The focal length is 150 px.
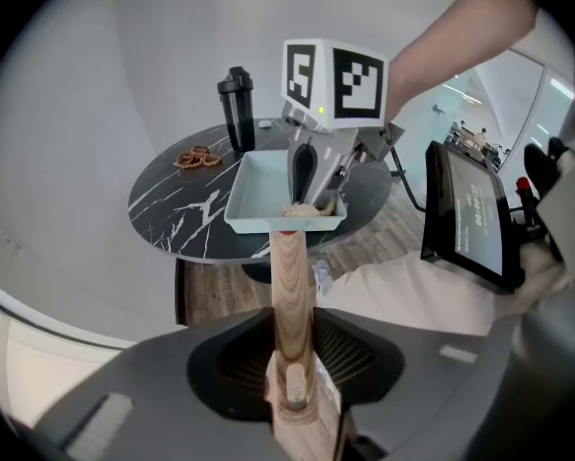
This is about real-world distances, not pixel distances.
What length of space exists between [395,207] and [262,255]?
1.53 meters

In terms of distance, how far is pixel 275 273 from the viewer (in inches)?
4.48

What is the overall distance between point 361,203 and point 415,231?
1.30 metres

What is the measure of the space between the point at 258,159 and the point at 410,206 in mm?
1664

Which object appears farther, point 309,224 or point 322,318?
point 309,224

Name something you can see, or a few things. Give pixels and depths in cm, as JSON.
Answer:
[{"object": "black bottle", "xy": [238, 108], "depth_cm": 29.9}]

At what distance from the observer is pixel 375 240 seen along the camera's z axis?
3.356ft

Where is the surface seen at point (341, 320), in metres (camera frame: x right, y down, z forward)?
(0.030, 0.049, 0.071)

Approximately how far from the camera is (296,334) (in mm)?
90

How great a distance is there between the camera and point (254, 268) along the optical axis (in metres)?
0.87

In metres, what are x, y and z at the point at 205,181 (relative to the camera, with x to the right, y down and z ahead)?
(-0.183, -0.112, 0.304)

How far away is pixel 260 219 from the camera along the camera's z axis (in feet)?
0.61

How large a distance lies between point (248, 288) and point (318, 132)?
0.85 meters

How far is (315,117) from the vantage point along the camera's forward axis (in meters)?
0.10

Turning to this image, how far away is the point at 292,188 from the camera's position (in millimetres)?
213

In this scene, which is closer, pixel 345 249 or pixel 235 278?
pixel 235 278

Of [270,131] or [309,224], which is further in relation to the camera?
[270,131]

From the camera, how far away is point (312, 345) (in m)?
0.09
